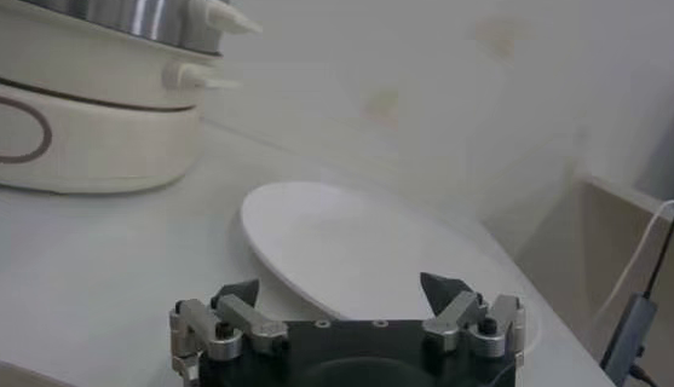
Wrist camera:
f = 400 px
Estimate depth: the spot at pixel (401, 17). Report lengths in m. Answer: 0.678
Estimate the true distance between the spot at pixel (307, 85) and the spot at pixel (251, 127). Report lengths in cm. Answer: 13.1
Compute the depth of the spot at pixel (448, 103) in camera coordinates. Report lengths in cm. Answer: 71.5
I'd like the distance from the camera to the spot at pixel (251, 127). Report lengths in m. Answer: 0.740
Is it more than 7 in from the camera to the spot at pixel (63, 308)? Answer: Yes.
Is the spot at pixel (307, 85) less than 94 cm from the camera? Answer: Yes.
